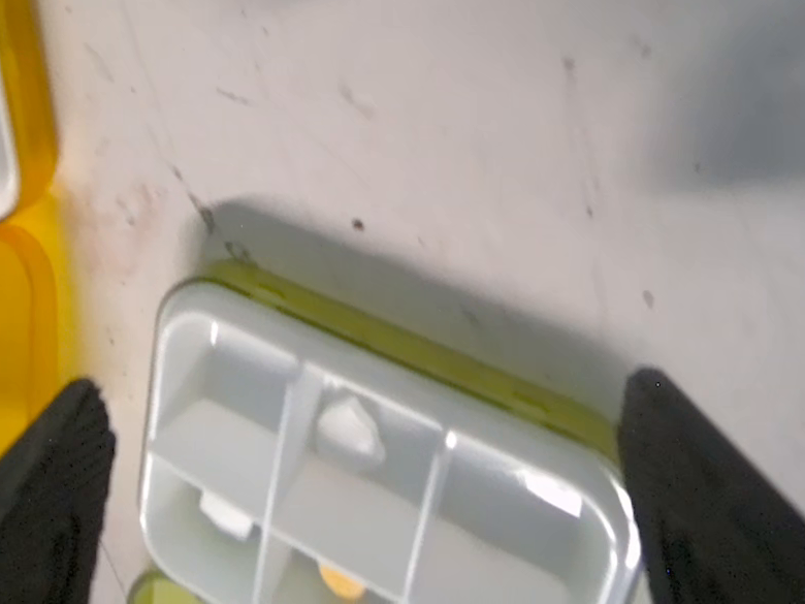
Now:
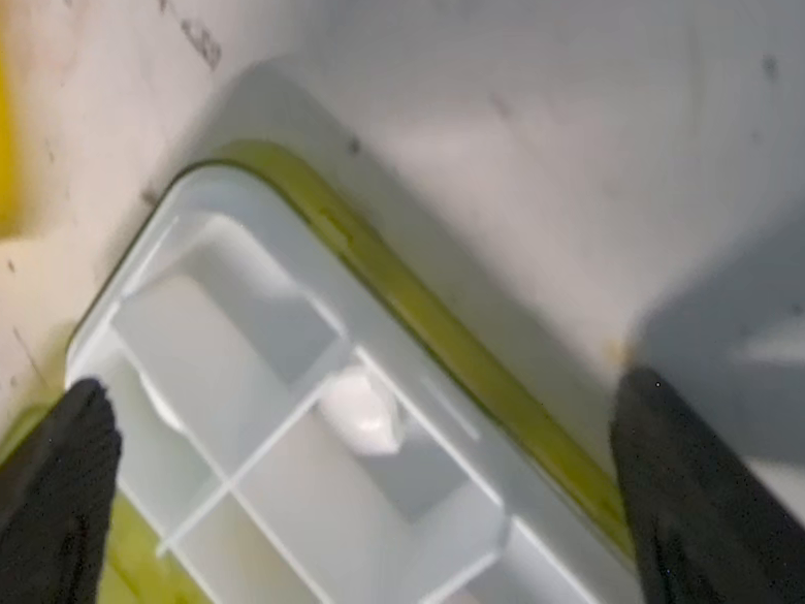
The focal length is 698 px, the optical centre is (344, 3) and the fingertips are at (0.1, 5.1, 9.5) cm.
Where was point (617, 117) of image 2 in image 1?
[552, 326]
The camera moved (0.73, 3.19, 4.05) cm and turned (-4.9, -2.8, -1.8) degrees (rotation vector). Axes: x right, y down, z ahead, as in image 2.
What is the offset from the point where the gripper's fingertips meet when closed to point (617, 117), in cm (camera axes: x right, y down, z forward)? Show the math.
Same point in image 1: (552, 326)
Lens distortion: small, but non-square pixels can throw off triangulation
Depth ≈ 9.1 cm
Right of the camera = (x − centre x) × depth / focal length = (617 − 344) × 9.1 / 698 = 3.6 cm
Down from the camera = (y − centre y) × depth / focal length = (117 − 3) × 9.1 / 698 = 1.5 cm
From the fingertips = (right, down, depth) − fingertips = (3.6, 1.5, 9.1) − (0.1, 5.1, 9.5) = (3.5, -3.6, -0.4) cm
Is that point where the fingertips would close? no
